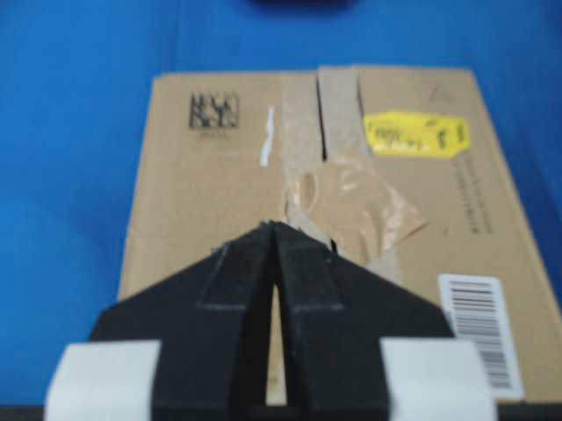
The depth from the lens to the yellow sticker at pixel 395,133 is 33.6 cm.
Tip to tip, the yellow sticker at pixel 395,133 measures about 6.5 cm.
